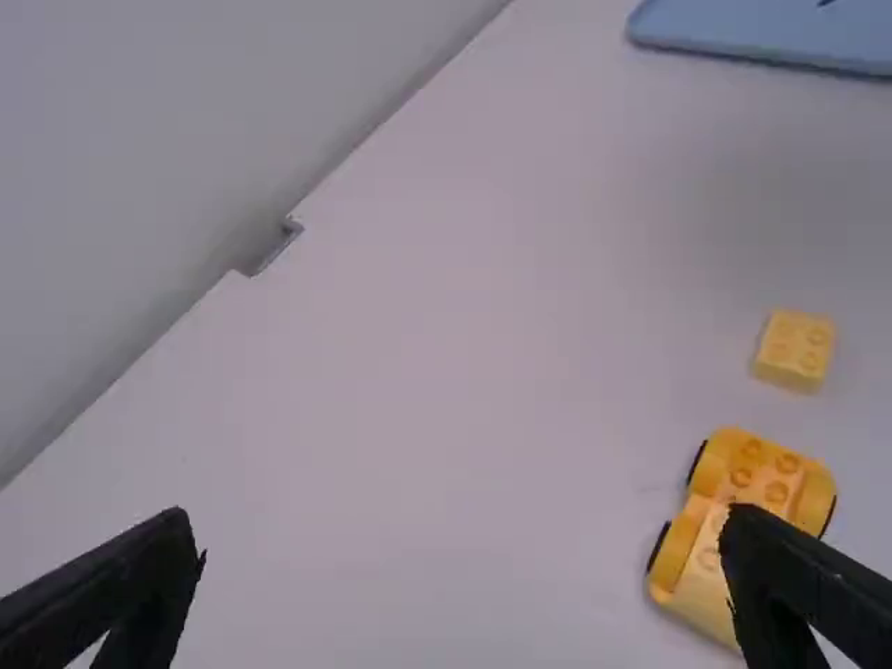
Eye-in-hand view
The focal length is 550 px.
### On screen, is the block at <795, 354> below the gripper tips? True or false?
False.

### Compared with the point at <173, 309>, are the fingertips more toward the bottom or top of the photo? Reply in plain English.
The fingertips are closer to the bottom edge than the point at <173, 309>.

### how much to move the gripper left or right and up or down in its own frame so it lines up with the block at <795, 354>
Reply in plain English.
To center the block at <795, 354> on the tool axis, the gripper moves 17.9 centimetres to the right and 6.1 centimetres down.

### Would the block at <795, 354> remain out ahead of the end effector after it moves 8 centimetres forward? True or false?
true

